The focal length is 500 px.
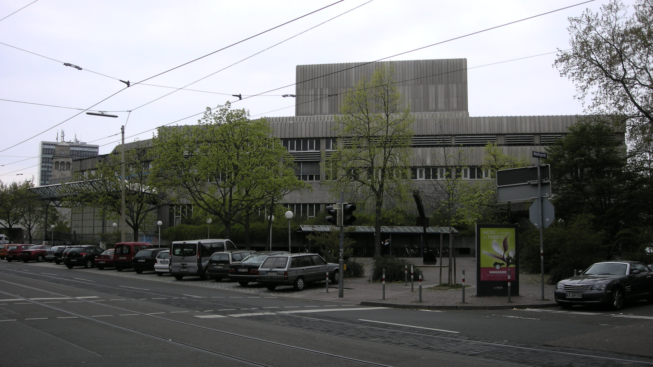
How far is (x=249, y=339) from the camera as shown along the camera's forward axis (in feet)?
31.5

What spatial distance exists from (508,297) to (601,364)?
841 cm

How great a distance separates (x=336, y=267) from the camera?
76.1ft

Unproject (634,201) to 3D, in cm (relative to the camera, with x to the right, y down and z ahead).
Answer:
(1656, 96, 2700)

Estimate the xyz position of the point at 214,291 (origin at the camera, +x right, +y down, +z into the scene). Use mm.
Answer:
(-4763, 4604, 21359)

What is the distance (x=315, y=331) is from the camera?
35.2 ft

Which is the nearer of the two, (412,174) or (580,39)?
(580,39)

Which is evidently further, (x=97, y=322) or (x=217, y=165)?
(x=217, y=165)

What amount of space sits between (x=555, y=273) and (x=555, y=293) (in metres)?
7.36

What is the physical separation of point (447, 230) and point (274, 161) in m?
18.8

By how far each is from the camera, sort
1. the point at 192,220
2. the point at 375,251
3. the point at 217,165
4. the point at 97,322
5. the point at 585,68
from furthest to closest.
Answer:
the point at 192,220 → the point at 217,165 → the point at 375,251 → the point at 585,68 → the point at 97,322

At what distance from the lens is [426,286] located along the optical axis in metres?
21.4

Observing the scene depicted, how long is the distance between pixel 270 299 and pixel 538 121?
140 ft

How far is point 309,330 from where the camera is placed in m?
10.9

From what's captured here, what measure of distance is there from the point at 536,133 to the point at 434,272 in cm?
2902

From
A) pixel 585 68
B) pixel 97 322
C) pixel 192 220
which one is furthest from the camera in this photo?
pixel 192 220

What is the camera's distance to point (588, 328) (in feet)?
37.0

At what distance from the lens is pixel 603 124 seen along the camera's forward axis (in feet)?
92.5

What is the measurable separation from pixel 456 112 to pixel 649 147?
107 ft

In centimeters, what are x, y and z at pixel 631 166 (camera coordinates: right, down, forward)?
(1701, -96, 2806)

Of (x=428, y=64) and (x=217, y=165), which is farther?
(x=428, y=64)

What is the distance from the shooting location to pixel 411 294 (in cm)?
1888

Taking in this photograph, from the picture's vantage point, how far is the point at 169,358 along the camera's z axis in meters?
7.89
